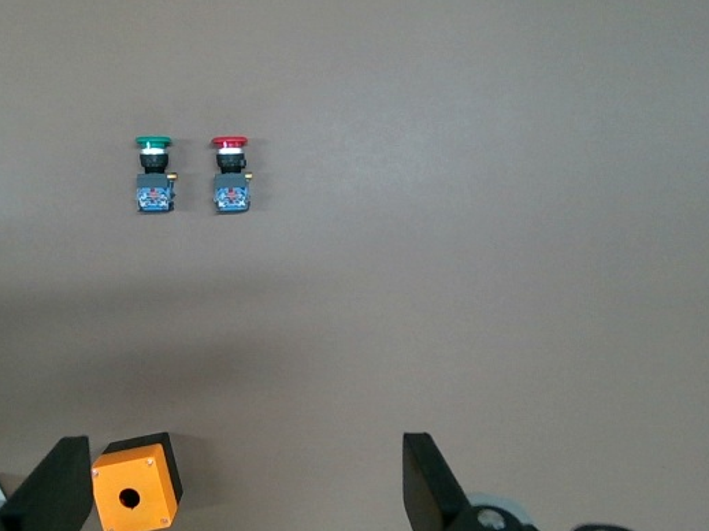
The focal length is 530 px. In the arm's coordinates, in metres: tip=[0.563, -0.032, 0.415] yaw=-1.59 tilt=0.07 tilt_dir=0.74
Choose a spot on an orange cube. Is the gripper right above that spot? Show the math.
Orange cube: at (134, 487)
Spot straight below the gripper: (288, 281)
Error right in the picture ≈ -0.159 m
Error up in the picture ≈ -0.206 m
Picture right, in the arm's axes = (cos(yaw), sin(yaw)) = (cos(-1.59), sin(-1.59)) = (-0.019, -1.000)
Picture up, in the arm's axes = (-sin(yaw), cos(yaw)) = (1.000, -0.019)
Move = error right × picture right + error up × picture up = -0.159 × (-0.019, -1.000) + (-0.206) × (1.000, -0.019) = (-0.203, 0.163) m
New position = tip + move = (0.563, -0.032) + (-0.203, 0.163) = (0.360, 0.131) m
Length of the move = √((-0.203)² + 0.163²) = 0.260 m
Lined up (within 0.02 m)? 0.260 ≥ 0.02, so no
